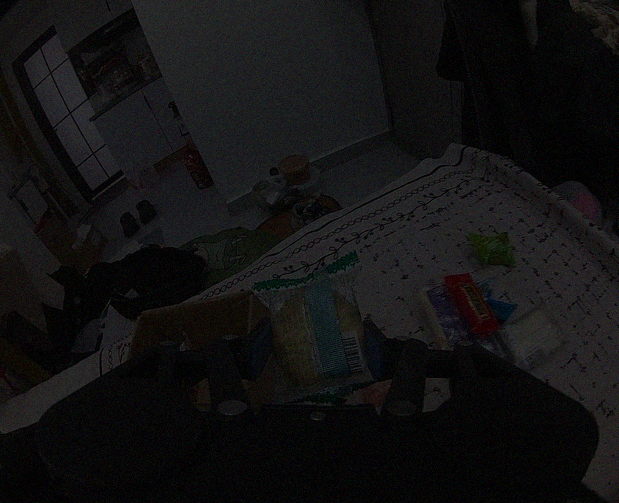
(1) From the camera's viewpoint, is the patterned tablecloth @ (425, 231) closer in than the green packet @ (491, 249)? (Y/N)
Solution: N
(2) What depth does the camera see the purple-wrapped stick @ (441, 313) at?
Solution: 25.1 centimeters
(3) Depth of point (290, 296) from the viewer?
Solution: 13.4 centimeters
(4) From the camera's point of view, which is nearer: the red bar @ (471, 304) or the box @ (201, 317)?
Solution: the red bar
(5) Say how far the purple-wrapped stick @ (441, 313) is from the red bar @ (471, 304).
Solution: 3.2 centimeters
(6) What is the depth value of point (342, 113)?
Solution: 124.9 centimeters
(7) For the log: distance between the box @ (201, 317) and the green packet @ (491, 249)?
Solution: 31.4 centimeters
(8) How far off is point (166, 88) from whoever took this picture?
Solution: 170.6 centimeters
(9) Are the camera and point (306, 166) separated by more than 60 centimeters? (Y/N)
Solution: Y
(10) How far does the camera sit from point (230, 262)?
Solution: 111.0 centimeters
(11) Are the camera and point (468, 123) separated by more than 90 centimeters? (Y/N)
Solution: N
